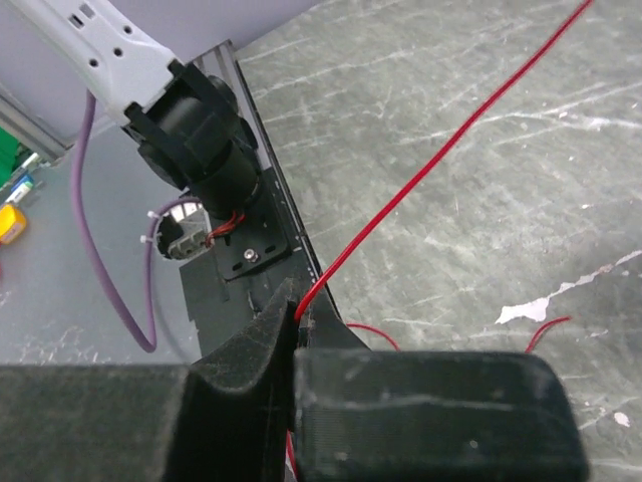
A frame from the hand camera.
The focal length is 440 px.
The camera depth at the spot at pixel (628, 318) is two hundred eighty-one millimetres.
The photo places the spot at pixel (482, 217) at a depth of three hundred fifty-four millimetres.
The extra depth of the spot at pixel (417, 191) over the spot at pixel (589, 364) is one hundred thirteen millimetres.
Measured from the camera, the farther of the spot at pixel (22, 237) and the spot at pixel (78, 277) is the spot at pixel (22, 237).
